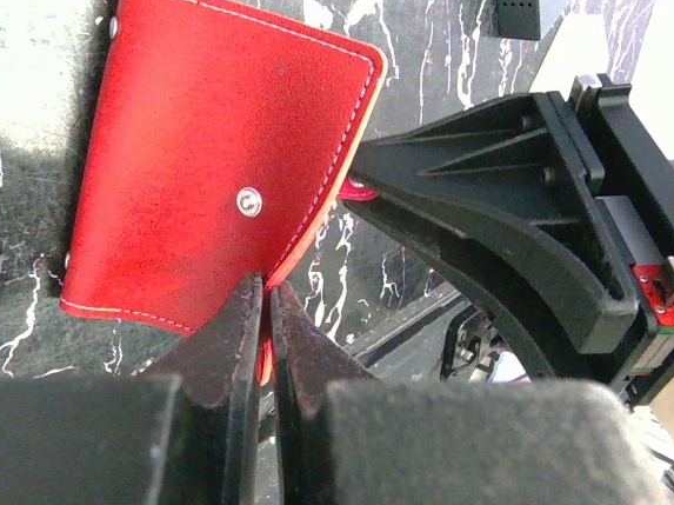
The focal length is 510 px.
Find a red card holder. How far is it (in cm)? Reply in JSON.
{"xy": [239, 93], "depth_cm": 14.1}
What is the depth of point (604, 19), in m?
0.44
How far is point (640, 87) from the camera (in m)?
0.59
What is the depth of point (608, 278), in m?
0.14
